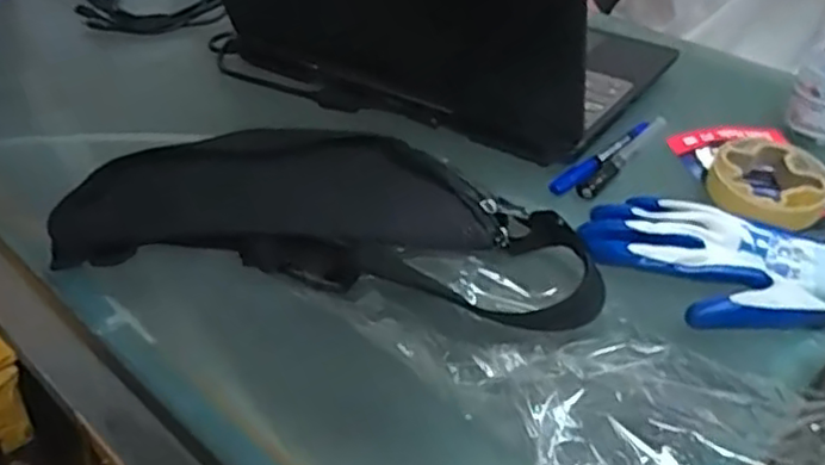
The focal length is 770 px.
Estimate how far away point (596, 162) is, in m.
0.599
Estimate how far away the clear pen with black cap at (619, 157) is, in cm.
61.2
